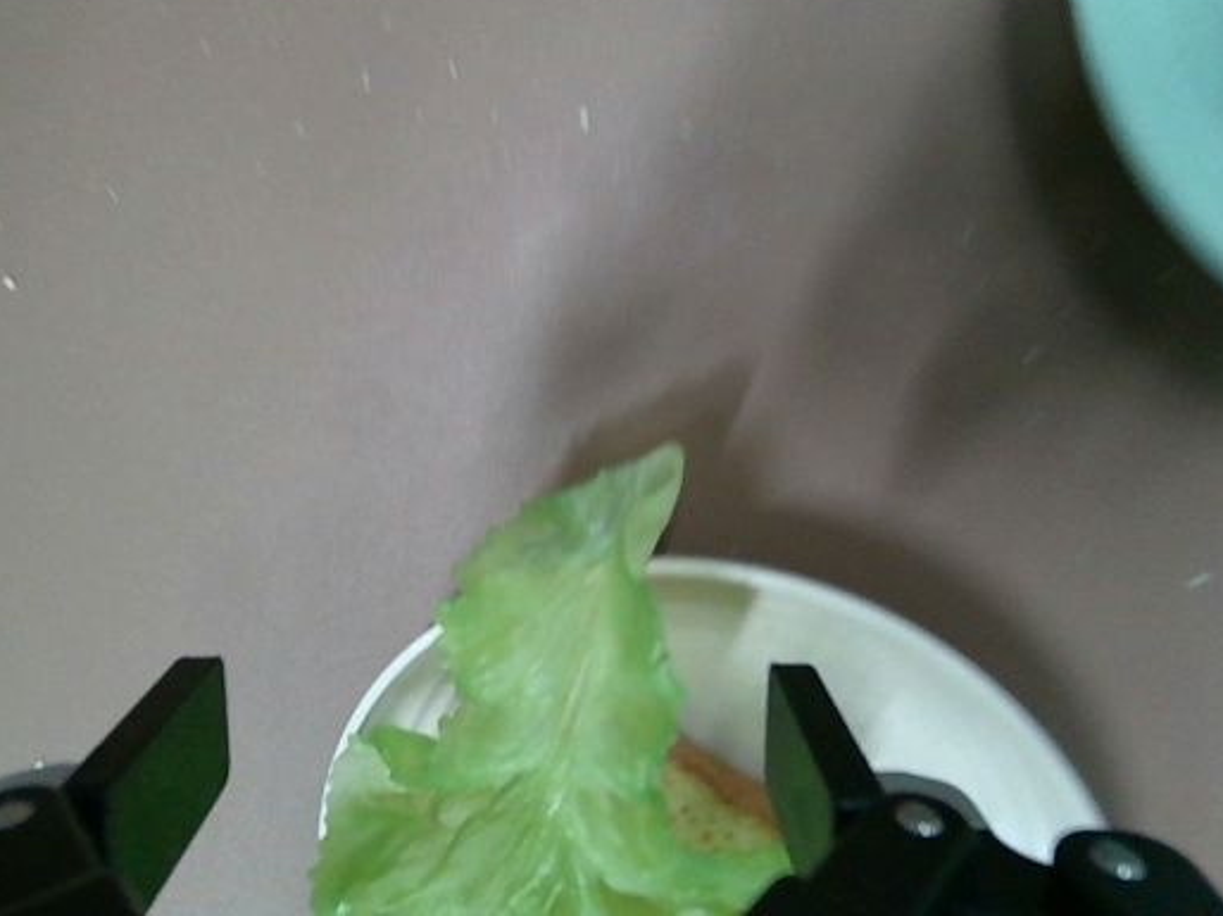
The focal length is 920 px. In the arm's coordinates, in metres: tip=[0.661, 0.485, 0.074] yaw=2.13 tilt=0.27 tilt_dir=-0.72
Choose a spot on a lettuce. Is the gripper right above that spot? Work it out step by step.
Lettuce: at (550, 750)
Going straight down, the gripper lands at: (567, 581)
Offset right in the picture ≈ -0.002 m
Offset up in the picture ≈ -0.040 m
Picture right, in the arm's axes = (cos(yaw), sin(yaw)) = (cos(2.13), sin(2.13)) = (-0.531, 0.848)
Picture up, in the arm's axes = (-sin(yaw), cos(yaw)) = (-0.848, -0.531)
Move = offset right × picture right + offset up × picture up = -0.002 × (-0.531, 0.848) + (-0.040) × (-0.848, -0.531) = (0.035, 0.020) m
Target = tip + move = (0.661, 0.485) + (0.035, 0.020) = (0.696, 0.505) m
Distance to move = √(0.035² + 0.020²) = 0.040 m
Lined up (within 0.02 m)? 0.040 ≥ 0.02, so no
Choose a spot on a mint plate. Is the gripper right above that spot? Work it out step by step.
Mint plate: at (1217, 15)
Going straight down, the gripper lands at: (567, 581)
Offset right in the picture ≈ 0.123 m
Offset up in the picture ≈ 0.118 m
Picture right, in the arm's axes = (cos(yaw), sin(yaw)) = (cos(2.13), sin(2.13)) = (-0.531, 0.848)
Picture up, in the arm's axes = (-sin(yaw), cos(yaw)) = (-0.848, -0.531)
Move = offset right × picture right + offset up × picture up = 0.123 × (-0.531, 0.848) + 0.118 × (-0.848, -0.531) = (-0.165, 0.042) m
Target = tip + move = (0.661, 0.485) + (-0.165, 0.042) = (0.496, 0.527) m
Distance to move = √((-0.165)² + 0.042²) = 0.170 m
Lined up (within 0.02 m)? 0.170 ≥ 0.02, so no
